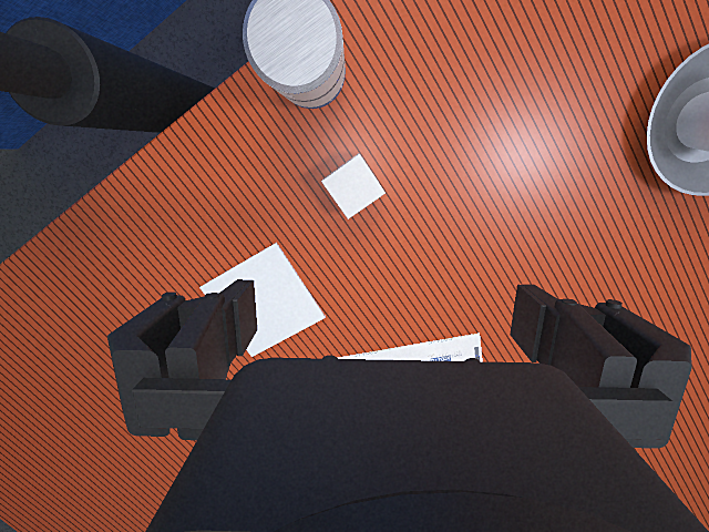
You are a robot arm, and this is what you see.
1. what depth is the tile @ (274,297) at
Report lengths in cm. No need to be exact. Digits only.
43
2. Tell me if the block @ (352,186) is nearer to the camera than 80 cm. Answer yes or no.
Yes
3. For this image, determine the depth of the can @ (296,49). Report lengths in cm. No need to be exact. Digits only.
25
